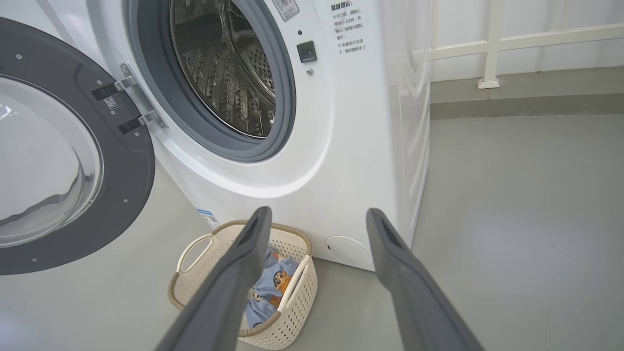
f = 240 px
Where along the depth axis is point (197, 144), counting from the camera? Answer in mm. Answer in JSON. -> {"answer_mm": 513}
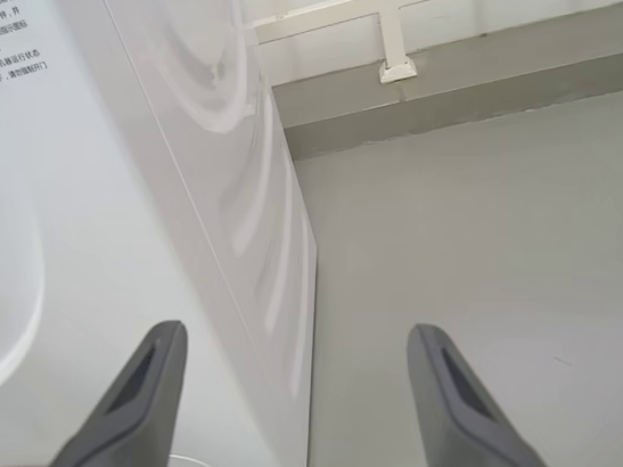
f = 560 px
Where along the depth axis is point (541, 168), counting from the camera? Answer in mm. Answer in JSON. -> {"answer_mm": 882}
